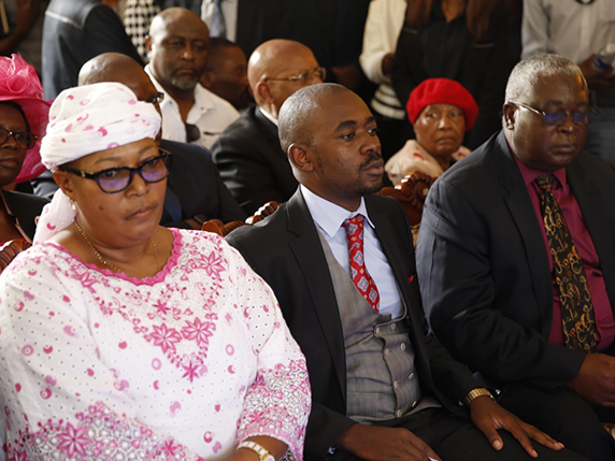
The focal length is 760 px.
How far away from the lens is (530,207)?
2.68m

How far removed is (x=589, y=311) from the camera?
2687mm

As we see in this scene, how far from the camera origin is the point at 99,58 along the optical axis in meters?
3.20

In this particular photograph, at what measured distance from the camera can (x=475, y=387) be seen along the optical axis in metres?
2.39

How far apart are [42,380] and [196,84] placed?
9.93 ft

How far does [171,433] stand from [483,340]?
4.06 ft

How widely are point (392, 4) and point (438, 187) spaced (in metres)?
2.84

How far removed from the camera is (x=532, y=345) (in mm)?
2500

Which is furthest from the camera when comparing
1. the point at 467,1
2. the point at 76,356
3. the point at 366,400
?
the point at 467,1

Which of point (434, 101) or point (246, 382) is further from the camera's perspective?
point (434, 101)

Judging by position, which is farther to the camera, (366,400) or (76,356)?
(366,400)

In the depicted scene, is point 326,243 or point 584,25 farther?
point 584,25

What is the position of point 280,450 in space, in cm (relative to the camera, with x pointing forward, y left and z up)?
(181, 7, -53)

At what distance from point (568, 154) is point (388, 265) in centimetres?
80

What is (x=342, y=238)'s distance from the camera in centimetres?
239

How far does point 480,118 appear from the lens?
201 inches

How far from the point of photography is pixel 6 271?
170cm

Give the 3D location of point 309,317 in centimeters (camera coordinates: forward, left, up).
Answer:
(221, 0, -25)

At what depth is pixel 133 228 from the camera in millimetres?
1742

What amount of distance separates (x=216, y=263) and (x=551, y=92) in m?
1.43

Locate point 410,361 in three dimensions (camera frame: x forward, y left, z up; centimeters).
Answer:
(235, -32, -41)

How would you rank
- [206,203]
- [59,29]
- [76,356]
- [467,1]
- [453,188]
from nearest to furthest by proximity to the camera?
[76,356] → [453,188] → [206,203] → [59,29] → [467,1]

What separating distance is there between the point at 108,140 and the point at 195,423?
2.19 feet
